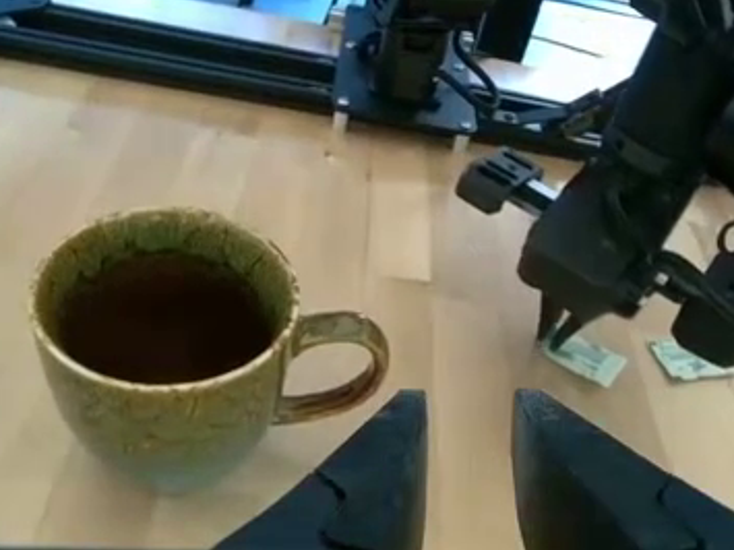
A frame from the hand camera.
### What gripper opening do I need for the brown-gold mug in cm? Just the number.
10.3

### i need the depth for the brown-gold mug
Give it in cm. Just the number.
24.9

